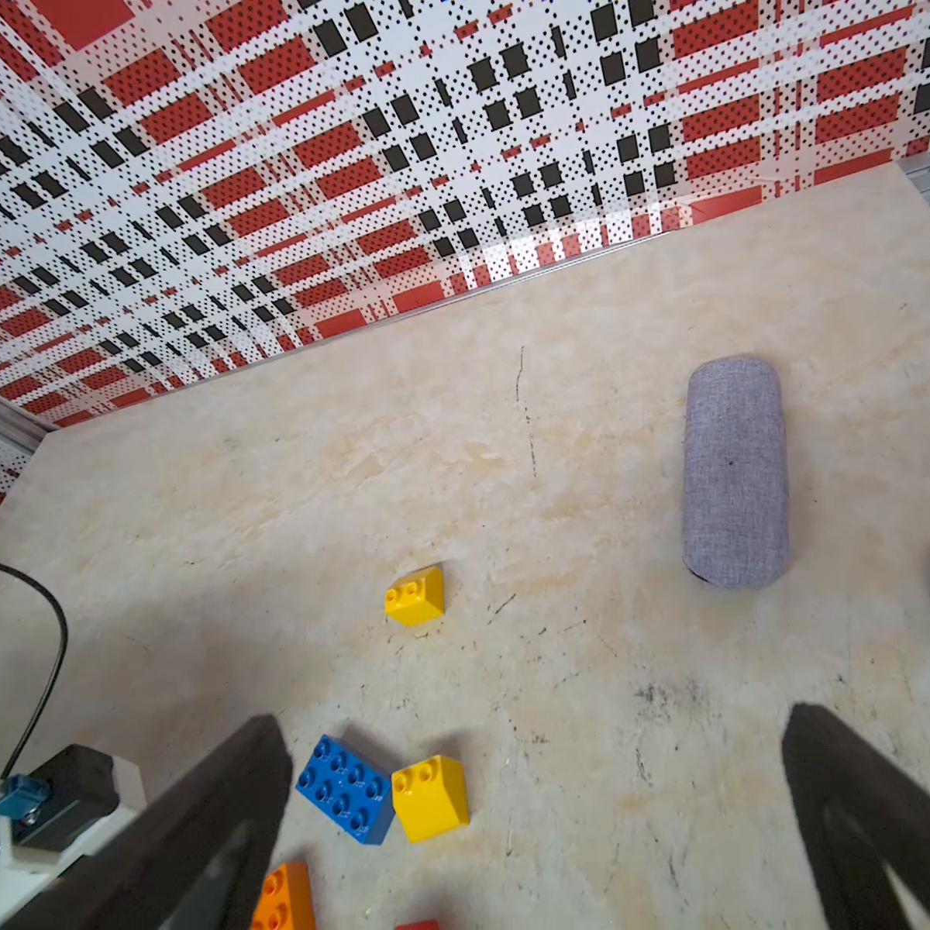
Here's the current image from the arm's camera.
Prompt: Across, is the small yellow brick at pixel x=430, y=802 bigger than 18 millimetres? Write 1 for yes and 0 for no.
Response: 1

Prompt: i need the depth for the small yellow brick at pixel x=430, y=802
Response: About 0.295 metres.

